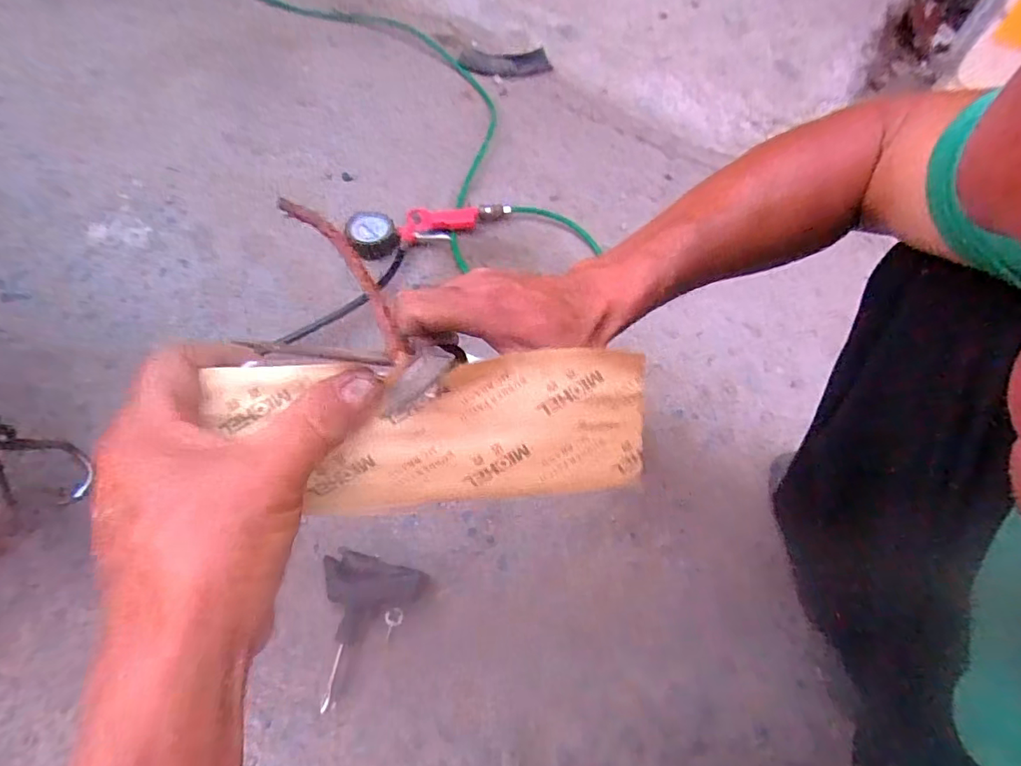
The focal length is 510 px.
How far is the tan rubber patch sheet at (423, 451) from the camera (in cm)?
22.9
